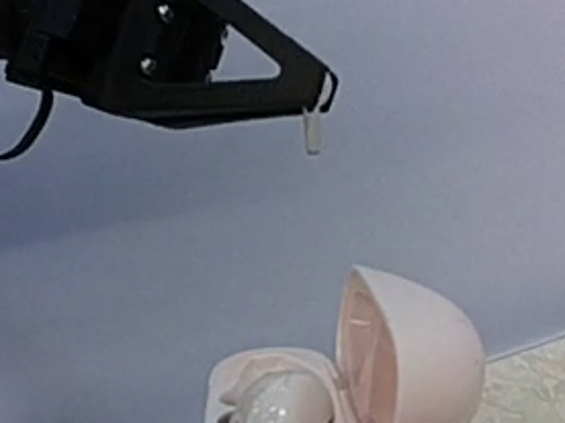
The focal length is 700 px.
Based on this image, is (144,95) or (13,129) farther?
(13,129)

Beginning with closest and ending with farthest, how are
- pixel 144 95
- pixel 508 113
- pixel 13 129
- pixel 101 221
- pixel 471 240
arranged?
pixel 144 95 < pixel 13 129 < pixel 101 221 < pixel 508 113 < pixel 471 240

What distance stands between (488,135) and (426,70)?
0.330 feet

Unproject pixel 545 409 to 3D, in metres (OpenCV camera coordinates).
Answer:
(0.257, 0.196, 0.635)

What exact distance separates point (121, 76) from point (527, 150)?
544mm

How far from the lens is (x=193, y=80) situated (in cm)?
27.6

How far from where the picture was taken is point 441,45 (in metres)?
0.633

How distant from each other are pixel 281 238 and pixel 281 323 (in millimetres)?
95

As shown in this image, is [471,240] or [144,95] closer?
[144,95]

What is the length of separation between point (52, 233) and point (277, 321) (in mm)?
239

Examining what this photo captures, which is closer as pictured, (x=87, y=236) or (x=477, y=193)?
(x=87, y=236)

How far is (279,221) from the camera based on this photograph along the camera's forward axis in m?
0.659

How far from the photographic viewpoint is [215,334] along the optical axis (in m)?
0.688

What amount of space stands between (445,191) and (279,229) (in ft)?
0.570

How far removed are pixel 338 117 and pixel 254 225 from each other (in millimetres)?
128

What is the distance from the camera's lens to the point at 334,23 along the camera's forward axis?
601 millimetres

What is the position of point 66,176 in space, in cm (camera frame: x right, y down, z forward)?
(-19.0, -3.0, 59.4)

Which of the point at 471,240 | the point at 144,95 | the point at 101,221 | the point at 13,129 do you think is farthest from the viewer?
the point at 471,240

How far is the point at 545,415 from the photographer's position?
62.9 centimetres

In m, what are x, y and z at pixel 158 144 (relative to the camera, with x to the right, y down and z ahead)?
(-0.109, -0.059, 0.605)

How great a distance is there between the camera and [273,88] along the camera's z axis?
25.9cm

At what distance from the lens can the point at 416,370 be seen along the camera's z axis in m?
0.082

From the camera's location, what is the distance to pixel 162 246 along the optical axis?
640mm
